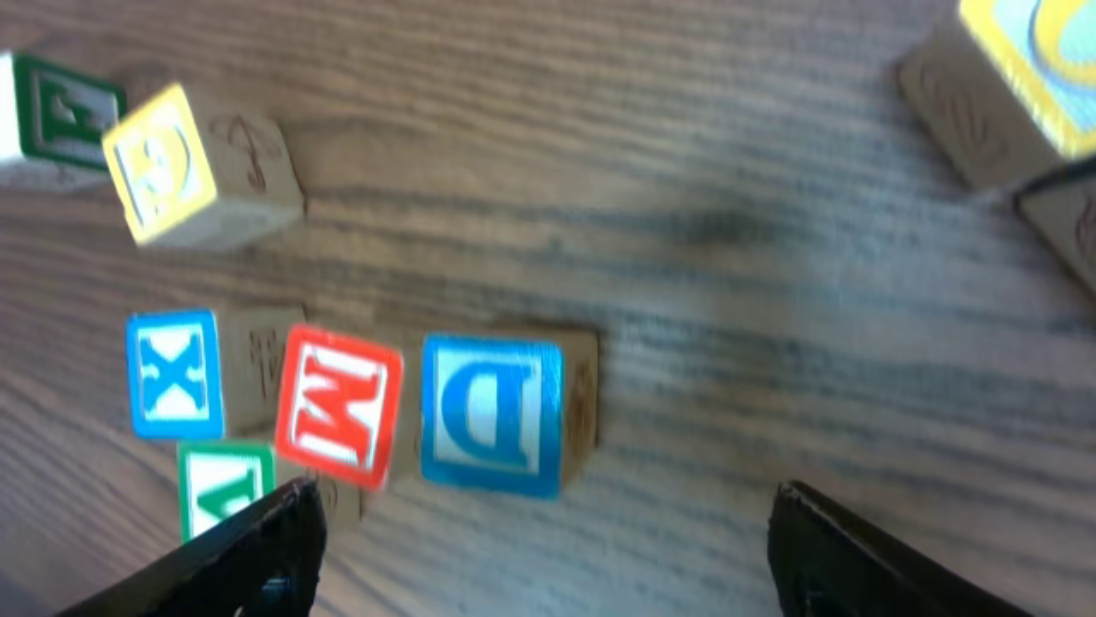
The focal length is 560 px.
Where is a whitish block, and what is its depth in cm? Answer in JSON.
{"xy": [202, 352], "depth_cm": 13.1}
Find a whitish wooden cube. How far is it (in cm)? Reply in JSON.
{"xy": [196, 151], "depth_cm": 13.1}
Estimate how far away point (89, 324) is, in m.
0.187
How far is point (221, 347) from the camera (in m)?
0.131
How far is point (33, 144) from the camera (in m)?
0.154
